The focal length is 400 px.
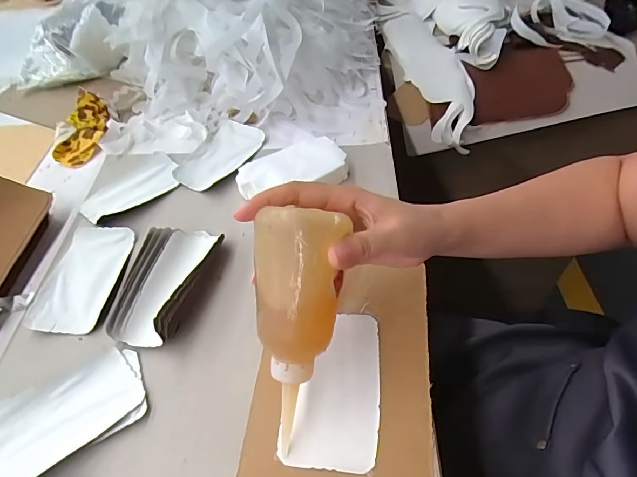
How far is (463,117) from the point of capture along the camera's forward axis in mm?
603

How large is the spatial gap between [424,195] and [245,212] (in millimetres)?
501

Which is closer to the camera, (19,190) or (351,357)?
(351,357)

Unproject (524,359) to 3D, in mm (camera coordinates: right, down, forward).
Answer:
(224, 132, 435)

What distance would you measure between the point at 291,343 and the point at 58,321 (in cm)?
24.2

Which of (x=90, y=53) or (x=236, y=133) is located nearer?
(x=236, y=133)

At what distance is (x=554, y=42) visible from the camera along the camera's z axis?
0.631m

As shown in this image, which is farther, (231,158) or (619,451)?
(231,158)

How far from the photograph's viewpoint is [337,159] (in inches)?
17.43

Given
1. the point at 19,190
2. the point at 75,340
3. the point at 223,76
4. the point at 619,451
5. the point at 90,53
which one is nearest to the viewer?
the point at 619,451

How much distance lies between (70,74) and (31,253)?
33.5 cm

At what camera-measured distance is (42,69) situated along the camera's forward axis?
616 millimetres

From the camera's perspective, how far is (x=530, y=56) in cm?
62.0

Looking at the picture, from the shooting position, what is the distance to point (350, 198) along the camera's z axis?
294 millimetres

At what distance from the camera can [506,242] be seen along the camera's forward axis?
1.152ft

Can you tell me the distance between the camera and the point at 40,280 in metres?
0.396

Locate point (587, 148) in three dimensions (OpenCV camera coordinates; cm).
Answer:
(42.7, -14.3, 63.6)

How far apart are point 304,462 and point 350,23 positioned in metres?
0.568

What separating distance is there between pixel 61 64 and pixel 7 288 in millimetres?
388

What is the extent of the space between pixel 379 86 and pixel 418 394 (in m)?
0.434

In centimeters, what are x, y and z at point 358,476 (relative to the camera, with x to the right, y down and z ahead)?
(2.7, 16.2, 27.2)

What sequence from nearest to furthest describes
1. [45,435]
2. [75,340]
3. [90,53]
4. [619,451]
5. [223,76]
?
[619,451] < [45,435] < [75,340] < [223,76] < [90,53]

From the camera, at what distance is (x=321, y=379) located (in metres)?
0.312
